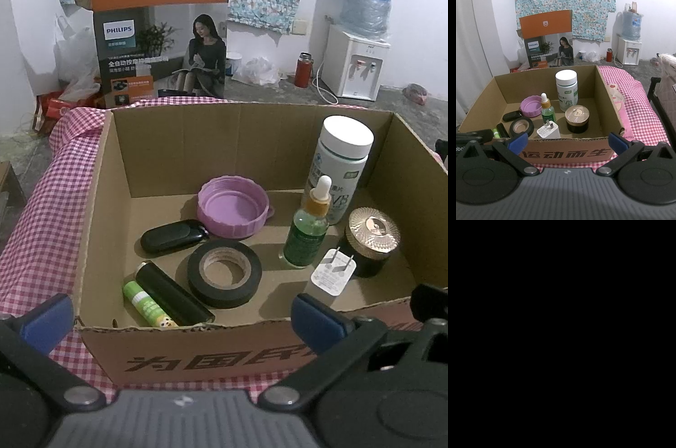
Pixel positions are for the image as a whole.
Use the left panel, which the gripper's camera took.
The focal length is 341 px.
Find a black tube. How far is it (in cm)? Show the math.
Pixel: (171, 293)
Edges: (163, 309), (182, 287)
Apparent size = √((182 - 163)² + (309 - 287)²) = 29 px
True size ≈ 2.5 cm
Distance = focal length × true size / apparent size = 341 × 2.5 / 29 = 29.4 cm
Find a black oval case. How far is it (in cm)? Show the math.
Pixel: (175, 236)
Edges: (140, 246), (205, 228)
Apparent size = √((205 - 140)² + (246 - 228)²) = 67 px
True size ≈ 6.5 cm
Distance = focal length × true size / apparent size = 341 × 6.5 / 67 = 33.1 cm
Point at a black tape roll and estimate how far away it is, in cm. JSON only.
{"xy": [224, 274], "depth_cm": 30.8}
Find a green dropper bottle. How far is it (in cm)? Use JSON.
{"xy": [309, 230], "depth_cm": 28.0}
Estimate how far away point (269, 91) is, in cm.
159.1
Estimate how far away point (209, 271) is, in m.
0.31
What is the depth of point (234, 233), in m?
0.33
